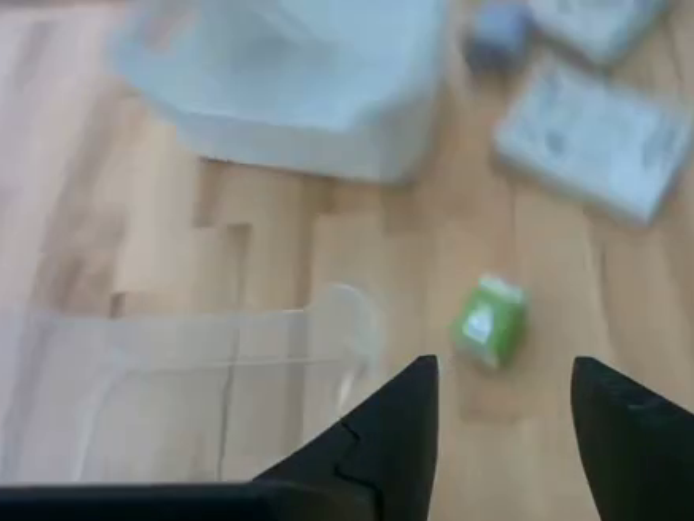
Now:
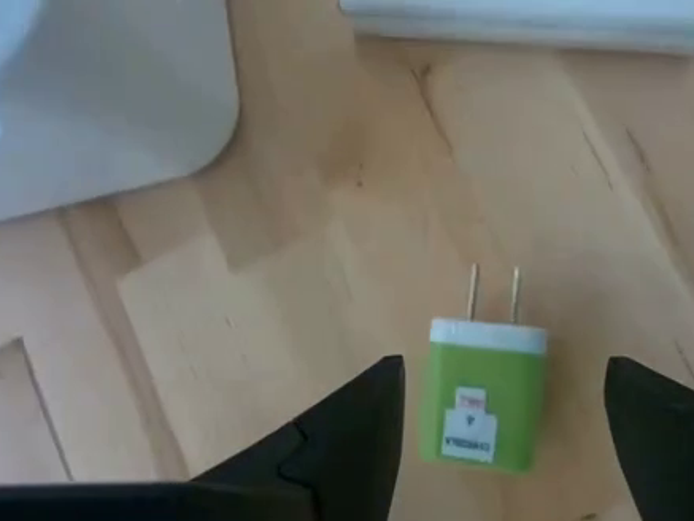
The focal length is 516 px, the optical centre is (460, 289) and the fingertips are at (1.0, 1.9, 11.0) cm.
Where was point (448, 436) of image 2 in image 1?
[468, 322]
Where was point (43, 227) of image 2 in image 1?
[291, 178]
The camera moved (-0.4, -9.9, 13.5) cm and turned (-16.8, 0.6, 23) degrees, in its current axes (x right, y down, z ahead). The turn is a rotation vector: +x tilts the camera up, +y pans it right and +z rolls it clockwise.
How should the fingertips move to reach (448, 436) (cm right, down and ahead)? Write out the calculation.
Same point in image 1: (468, 322)
Lens distortion: small
With the camera's turn undone = (468, 322) rotated by (16.8, -0.6, -23) degrees = (445, 168)
Parallax in y = 168 - 436 = -268 px
Pixels from centre = 168 - 289 = -121 px
Depth = (focal length × move down - pixels from centre × move ahead) / parallax = (516 × (-9.9) - (-121) × 13.5) / (-268) = (-5108.4 - (-1633.5)) / (-268) = -3474.9 / (-268) = 13.0 cm
Right of the camera = (x - centre x) × depth / focal length = (448 - 460) × 13.0 / 516 = -0.3 cm
Down from the camera = (y - centre y) × depth / focal length = (436 - 289) × 13.0 / 516 = 3.7 cm
From the fingertips = (right, down, depth) - fingertips = (-0.3, 3.7, 13.0) - (1.0, 1.9, 11.0) = (-1.3, 1.8, 2.0) cm
Would closing now pinch that exact spot? no
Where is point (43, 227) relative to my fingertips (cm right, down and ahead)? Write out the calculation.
Same point in image 1: (291, 178)
Lens distortion: small
With the camera's turn undone = (291, 178) rotated by (16.8, -0.6, -23) degrees = (204, 96)
Parallax in x = 204 - 43 = 161 px
Pixels from centre = 204 - 460 = -256 px
Depth = (focal length × move right - pixels from centre × move ahead) / parallax = (516 × (-0.4) - (-256) × 13.5) / 161 = (-206.4 - (-3456)) / 161 = 3249.6 / 161 = 20.2 cm
Right of the camera ≈ -16.6 cm
Down from the camera ≈ -2.4 cm
From the fingertips = (right, down, depth) - fingertips = (-16.6, -2.4, 20.2) - (1.0, 1.9, 11.0) = (-17.6, -4.3, 9.2) cm
Would closing now pinch that exact spot? no
